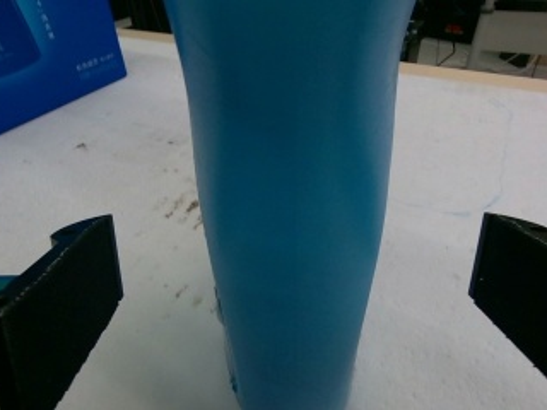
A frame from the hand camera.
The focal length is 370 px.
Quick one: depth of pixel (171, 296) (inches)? 7.1 inches
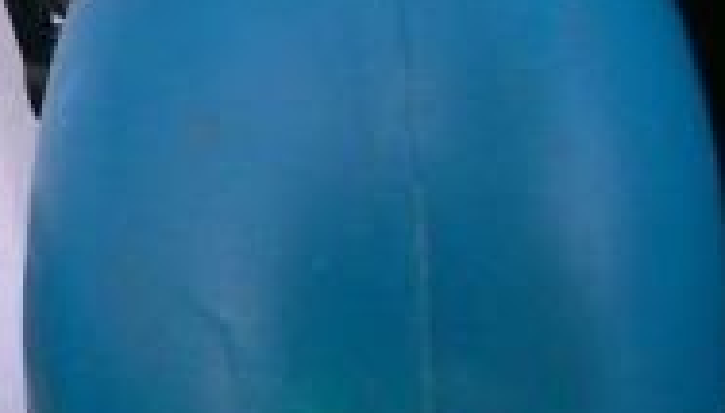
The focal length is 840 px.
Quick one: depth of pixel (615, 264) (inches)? 2.5 inches
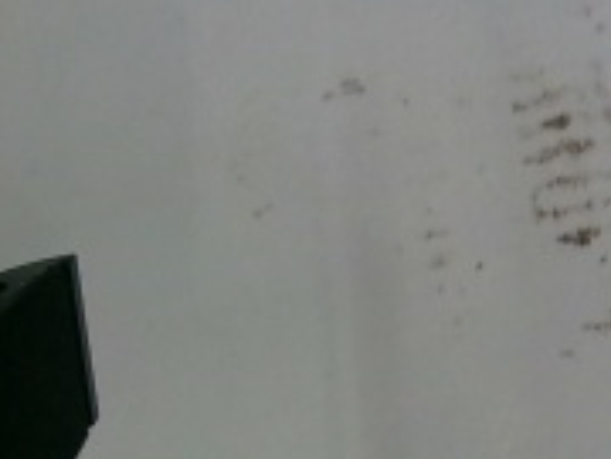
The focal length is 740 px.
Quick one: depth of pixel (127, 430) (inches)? 10.4 inches
